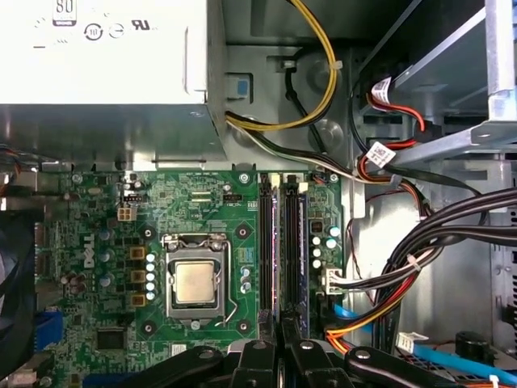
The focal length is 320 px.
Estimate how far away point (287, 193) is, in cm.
24.9
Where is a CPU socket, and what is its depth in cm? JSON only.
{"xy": [198, 259], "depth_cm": 25.1}
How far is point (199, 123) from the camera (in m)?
0.14
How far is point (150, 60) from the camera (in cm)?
11.6
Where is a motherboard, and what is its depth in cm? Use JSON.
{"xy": [167, 262], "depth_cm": 24.9}
